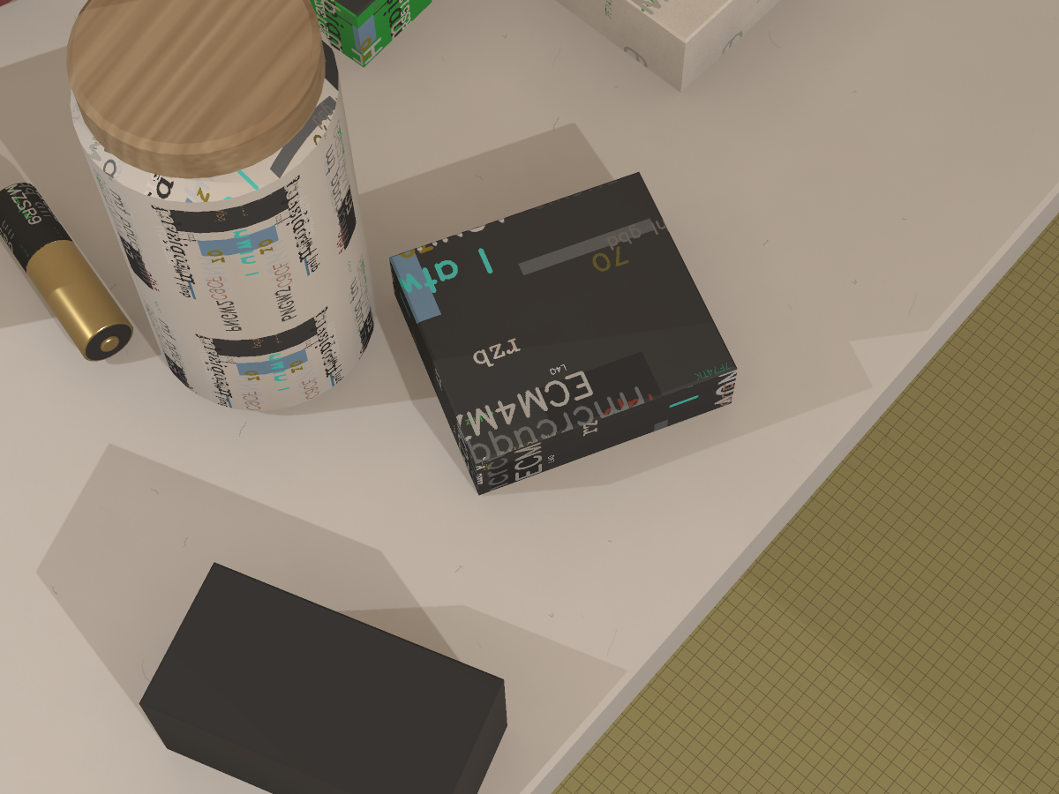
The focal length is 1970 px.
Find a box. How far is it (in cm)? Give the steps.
Pixel: (561, 332)
Edge pixels: (429, 377), (693, 281)
Apparent size = √((693 − 429)² + (377 − 281)²) = 281 px
Real size ≈ 8.8 cm
Distance from the camera = focal length × real size ÷ apparent size = 1970 × 8.8 ÷ 281 = 61.7 cm
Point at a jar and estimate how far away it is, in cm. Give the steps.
Pixel: (229, 190)
Edge pixels: (110, 217), (354, 176)
Apparent size = √((354 − 110)² + (217 − 176)²) = 247 px
Real size ≈ 6.9 cm
Distance from the camera = focal length × real size ÷ apparent size = 1970 × 6.9 ÷ 247 = 55.0 cm
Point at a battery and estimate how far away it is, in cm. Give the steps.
Pixel: (62, 273)
Edge pixels: (36, 287), (82, 255)
Apparent size = √((82 − 36)² + (287 − 255)²) = 56 px
Real size ≈ 1.8 cm
Distance from the camera = focal length × real size ÷ apparent size = 1970 × 1.8 ÷ 56 = 63.3 cm
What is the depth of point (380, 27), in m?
0.68
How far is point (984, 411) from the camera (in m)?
1.38
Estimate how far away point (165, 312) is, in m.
0.58
